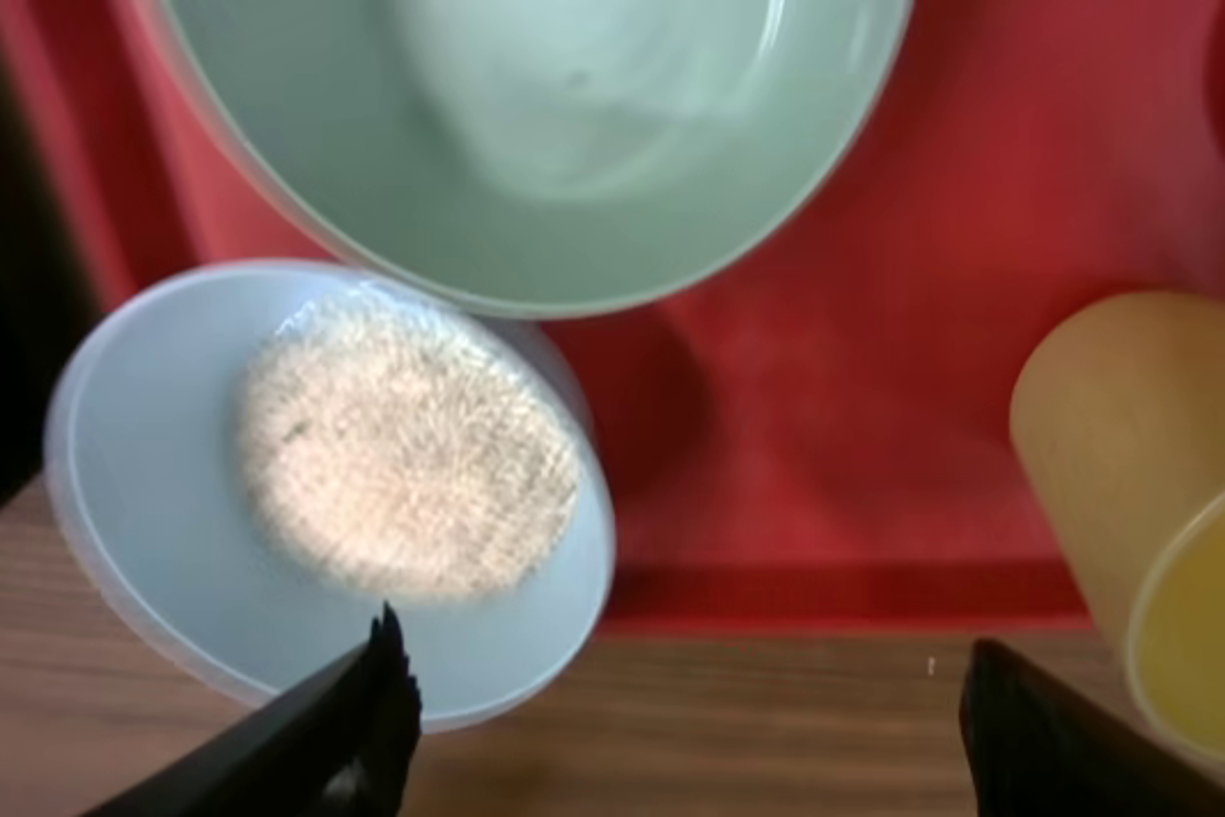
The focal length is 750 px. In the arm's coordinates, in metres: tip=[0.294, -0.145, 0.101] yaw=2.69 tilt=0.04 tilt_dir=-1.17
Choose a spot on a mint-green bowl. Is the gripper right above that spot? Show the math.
Mint-green bowl: pixel (629, 148)
Going straight down, the gripper lands at: (700, 373)
Gap right in the image ≈ -0.016 m
Gap up in the image ≈ 0.056 m
Image right, in the arm's axes = (cos(yaw), sin(yaw)) = (cos(2.69), sin(2.69)) = (-0.900, 0.436)
Image up, in the arm's axes = (-sin(yaw), cos(yaw)) = (-0.436, -0.900)
Move = gap right × image right + gap up × image up = -0.016 × (-0.900, 0.436) + 0.056 × (-0.436, -0.900) = (-0.010, -0.057) m
Target = tip + move = (0.294, -0.145) + (-0.010, -0.057) = (0.284, -0.202) m
Length of the move = √((-0.010)² + (-0.057)²) = 0.058 m
Lined up (within 0.02 m)? 0.058 ≥ 0.02, so no
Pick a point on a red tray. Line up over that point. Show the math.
Red tray: pixel (1038, 191)
Going straight down, the gripper lands at: (700, 373)
Gap right in the image ≈ 0.078 m
Gap up in the image ≈ 0.048 m
Image right, in the arm's axes = (cos(yaw), sin(yaw)) = (cos(2.69), sin(2.69)) = (-0.900, 0.436)
Image up, in the arm's axes = (-sin(yaw), cos(yaw)) = (-0.436, -0.900)
Move = gap right × image right + gap up × image up = 0.078 × (-0.900, 0.436) + 0.048 × (-0.436, -0.900) = (-0.091, -0.009) m
Target = tip + move = (0.294, -0.145) + (-0.091, -0.009) = (0.203, -0.154) m
Length of the move = √((-0.091)² + (-0.009)²) = 0.091 m
Lined up already (within 0.02 m)? 0.091 ≥ 0.02, so no
